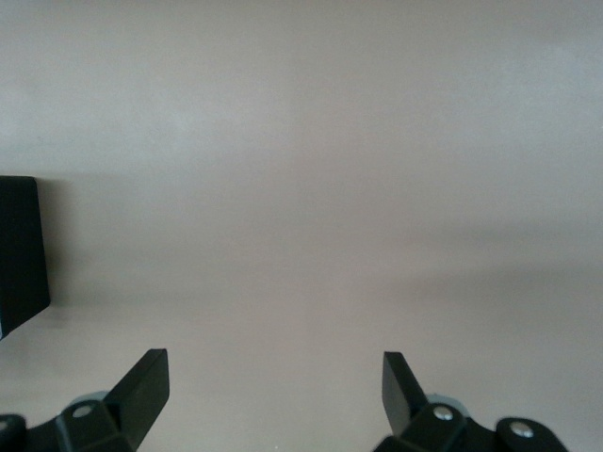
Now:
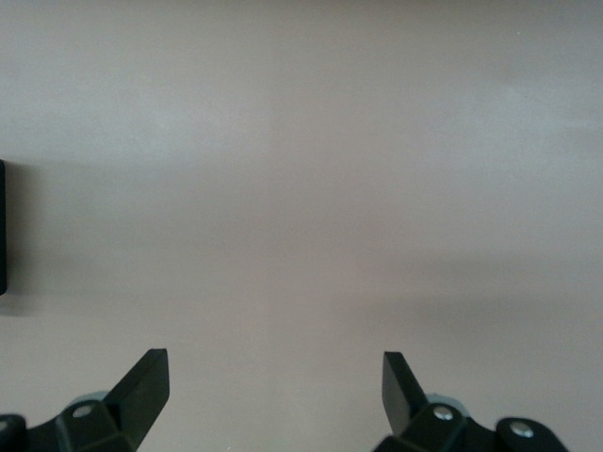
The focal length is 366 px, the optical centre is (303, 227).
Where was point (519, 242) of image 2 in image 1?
[575, 220]
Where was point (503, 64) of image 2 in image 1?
[548, 21]
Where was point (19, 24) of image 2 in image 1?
[34, 39]
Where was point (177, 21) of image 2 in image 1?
[188, 16]
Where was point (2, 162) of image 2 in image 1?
[33, 179]
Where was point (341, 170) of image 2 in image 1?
[372, 158]
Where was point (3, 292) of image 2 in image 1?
[47, 305]
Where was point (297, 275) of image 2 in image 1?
[332, 271]
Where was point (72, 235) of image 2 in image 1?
[104, 246]
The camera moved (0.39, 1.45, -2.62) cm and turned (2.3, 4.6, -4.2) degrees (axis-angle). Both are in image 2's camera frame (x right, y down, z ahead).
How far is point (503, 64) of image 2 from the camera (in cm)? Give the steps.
In image 1: (548, 21)
Lens distortion: small
With the camera's turn undone = (548, 21) rotated by (-2.3, -4.6, 4.2) degrees = (516, 65)
Disparity in x = 516 - 503 = 13 px
Pixels from centre = 516 - 303 = 213 px
Depth = (focal length · move right - pixels from centre · move ahead) / disparity = (366 · 0.39 - 213 · (-2.62)) / 13 = (142.74 - (-558.06)) / 13 = 700.8 / 13 = 53.9 cm
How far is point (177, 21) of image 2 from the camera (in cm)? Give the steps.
In image 1: (188, 16)
Lens distortion: small
With the camera's turn undone = (188, 16) rotated by (-2.3, -4.6, 4.2) degrees = (173, 21)
Disparity in x = 173 - 177 = -4 px, too small to triangulate
Depth ≈ 53.6 cm
